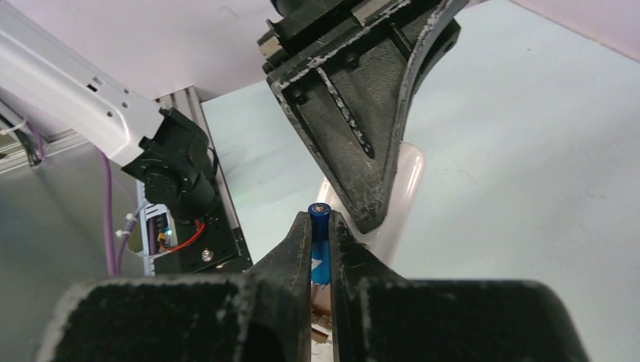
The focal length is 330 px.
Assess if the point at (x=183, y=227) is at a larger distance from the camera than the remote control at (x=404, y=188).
yes
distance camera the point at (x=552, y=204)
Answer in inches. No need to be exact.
That's 16 inches.
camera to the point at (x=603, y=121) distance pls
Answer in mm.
Looks like 474 millimeters.
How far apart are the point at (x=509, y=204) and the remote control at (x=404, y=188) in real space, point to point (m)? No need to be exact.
Approximately 0.32 meters.
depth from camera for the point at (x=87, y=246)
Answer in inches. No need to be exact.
Roughly 18 inches from the viewpoint.
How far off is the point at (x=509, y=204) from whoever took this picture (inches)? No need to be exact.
Somewhere near 16 inches.
